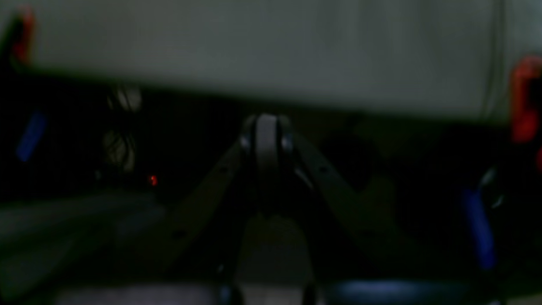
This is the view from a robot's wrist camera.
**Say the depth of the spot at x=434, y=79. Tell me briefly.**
Somewhere near 6.8in.

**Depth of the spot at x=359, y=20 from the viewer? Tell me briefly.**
Looks like 6.7in.

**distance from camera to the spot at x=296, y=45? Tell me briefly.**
6.7in from the camera.

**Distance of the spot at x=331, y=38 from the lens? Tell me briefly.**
Approximately 6.7in.

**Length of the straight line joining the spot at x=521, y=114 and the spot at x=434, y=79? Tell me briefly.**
About 3.0in.

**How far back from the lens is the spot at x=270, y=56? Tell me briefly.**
The spot at x=270, y=56 sits about 6.7in away.

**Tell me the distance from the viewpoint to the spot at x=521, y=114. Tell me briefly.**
I'd estimate 7.0in.

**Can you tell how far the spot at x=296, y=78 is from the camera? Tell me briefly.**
Roughly 6.7in.

